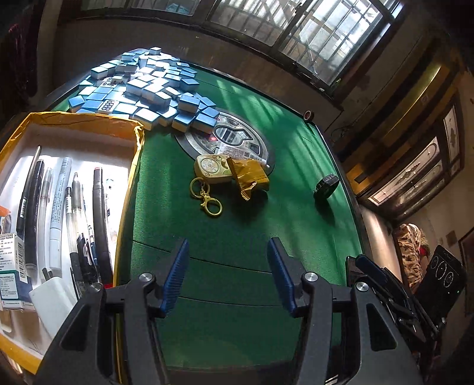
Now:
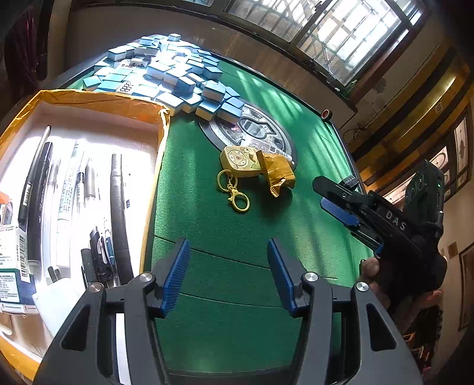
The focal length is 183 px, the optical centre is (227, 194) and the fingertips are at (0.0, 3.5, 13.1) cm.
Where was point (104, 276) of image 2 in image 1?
[89, 276]
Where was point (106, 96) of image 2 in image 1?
[88, 116]
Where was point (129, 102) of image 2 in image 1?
[108, 121]
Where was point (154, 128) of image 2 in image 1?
[131, 144]
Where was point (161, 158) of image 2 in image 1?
[136, 172]
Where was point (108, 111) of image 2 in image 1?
[90, 130]
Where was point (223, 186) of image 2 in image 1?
[196, 193]
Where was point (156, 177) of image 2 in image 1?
[128, 189]
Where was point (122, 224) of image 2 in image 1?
[103, 231]
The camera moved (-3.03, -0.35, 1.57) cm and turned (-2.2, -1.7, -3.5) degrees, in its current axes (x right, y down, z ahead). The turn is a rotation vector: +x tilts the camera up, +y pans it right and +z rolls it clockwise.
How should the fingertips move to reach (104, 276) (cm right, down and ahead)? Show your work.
Same point in image 1: (89, 276)
Lens distortion: too large to triangulate
Estimated depth ≈ 11.5 cm
Right of the camera ≈ -10.2 cm
Down from the camera ≈ 6.8 cm
Offset = (right, down, depth) − fingertips = (-10.2, 6.8, 11.5) − (0.0, 3.5, 13.1) = (-10.2, 3.3, -1.6) cm
Between the fingers? no
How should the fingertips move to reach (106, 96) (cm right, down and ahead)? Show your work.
Same point in image 1: (88, 116)
Lens distortion: too large to triangulate
Estimated depth ≈ 17.4 cm
Right of the camera ≈ -15.9 cm
Down from the camera ≈ -12.9 cm
Offset = (right, down, depth) − fingertips = (-15.9, -12.9, 17.4) − (0.0, 3.5, 13.1) = (-15.9, -16.4, 4.3) cm
Between the fingers? no
